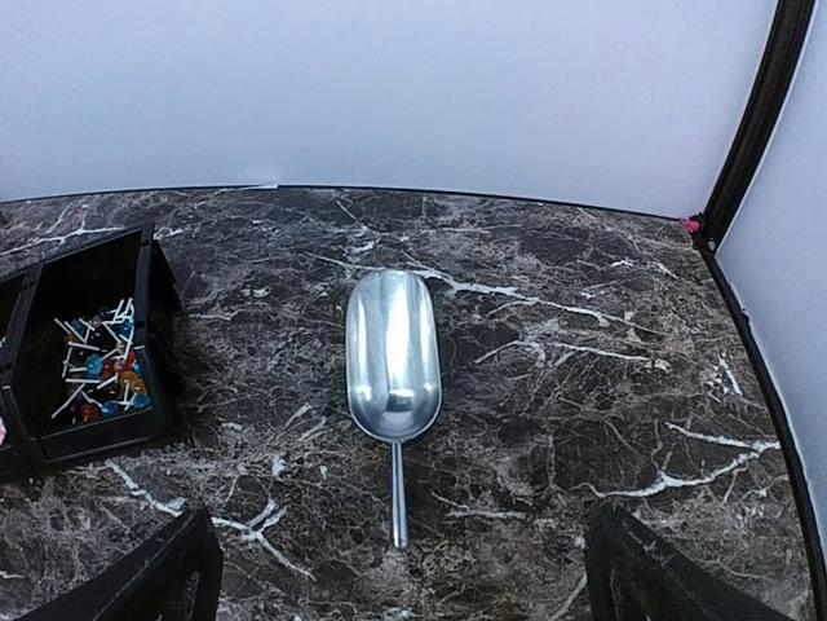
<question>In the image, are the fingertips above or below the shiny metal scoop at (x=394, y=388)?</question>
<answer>Below.</answer>
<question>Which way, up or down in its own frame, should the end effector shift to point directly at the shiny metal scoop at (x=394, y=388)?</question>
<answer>Down.</answer>
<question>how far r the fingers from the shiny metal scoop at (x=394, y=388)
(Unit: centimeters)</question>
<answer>16.8 centimeters.</answer>
